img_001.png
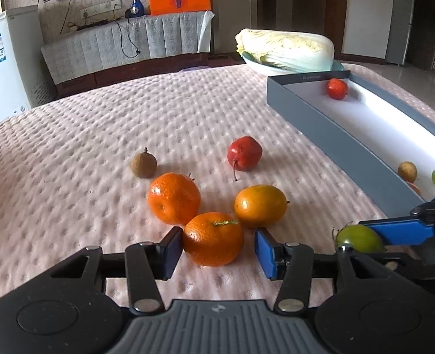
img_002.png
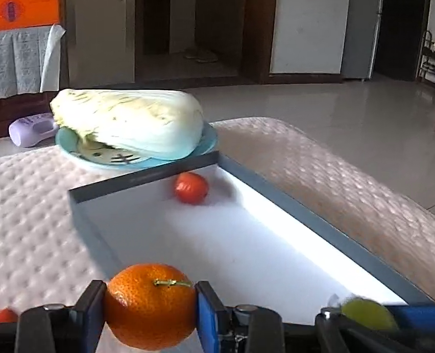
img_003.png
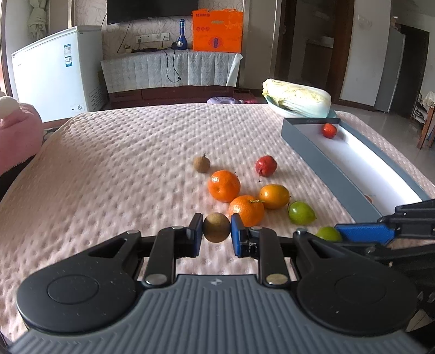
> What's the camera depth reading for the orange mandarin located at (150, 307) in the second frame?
13.0 cm
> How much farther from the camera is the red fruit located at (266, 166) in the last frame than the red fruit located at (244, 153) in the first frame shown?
7.6 cm
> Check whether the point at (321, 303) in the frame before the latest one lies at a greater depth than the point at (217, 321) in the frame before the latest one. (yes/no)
yes
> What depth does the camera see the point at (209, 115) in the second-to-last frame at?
215.6 cm
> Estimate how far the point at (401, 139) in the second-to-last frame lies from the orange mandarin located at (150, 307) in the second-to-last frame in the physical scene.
244.3 cm
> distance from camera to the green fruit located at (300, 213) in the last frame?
22.4 cm
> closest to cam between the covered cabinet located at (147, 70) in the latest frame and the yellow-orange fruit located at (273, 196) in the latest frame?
the yellow-orange fruit
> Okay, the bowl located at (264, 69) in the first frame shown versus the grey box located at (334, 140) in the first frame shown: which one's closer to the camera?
the grey box
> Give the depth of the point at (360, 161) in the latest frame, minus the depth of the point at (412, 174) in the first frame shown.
17.0 cm
